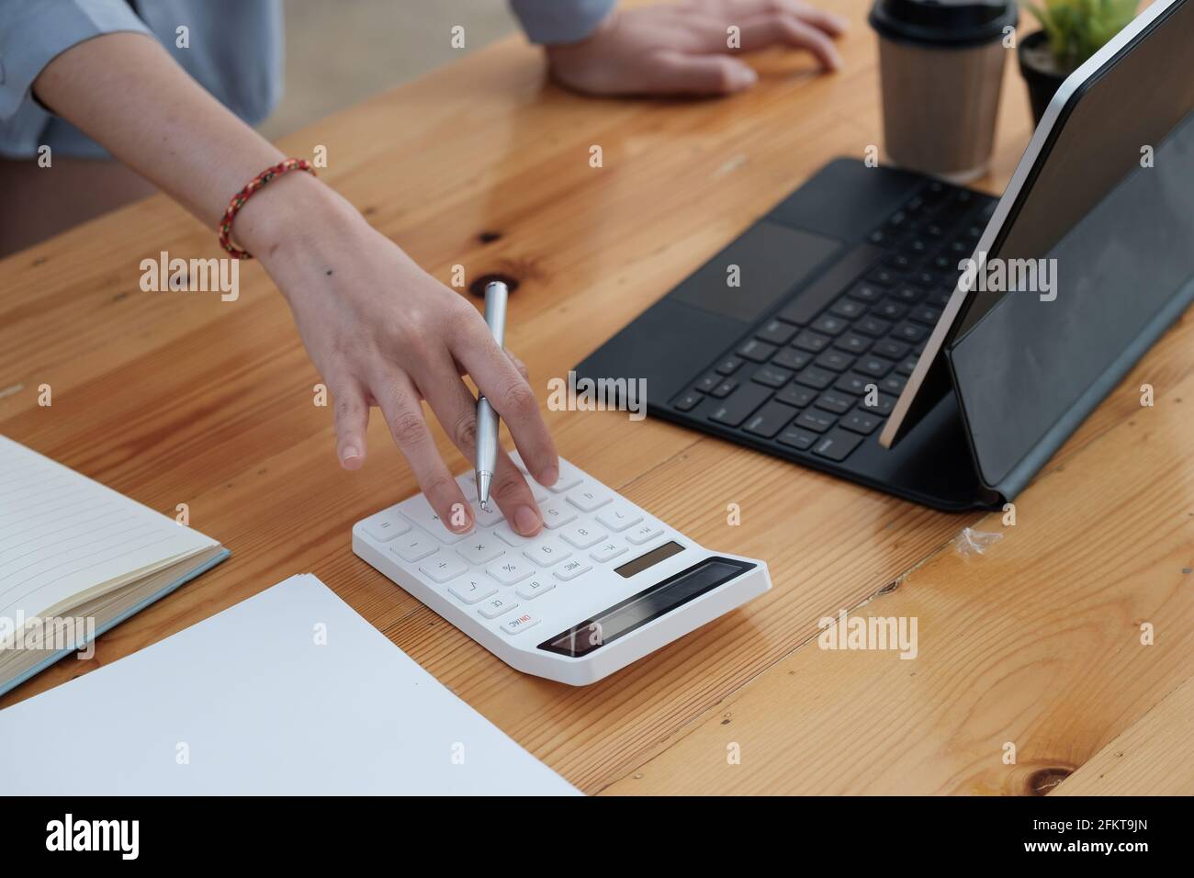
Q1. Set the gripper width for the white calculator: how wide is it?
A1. 0.090 m

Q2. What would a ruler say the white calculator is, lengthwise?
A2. I make the white calculator about 0.176 m.

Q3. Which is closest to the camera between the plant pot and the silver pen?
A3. The silver pen, by the look of it.

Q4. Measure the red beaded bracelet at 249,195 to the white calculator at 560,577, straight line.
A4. Somewhere around 0.263 m.

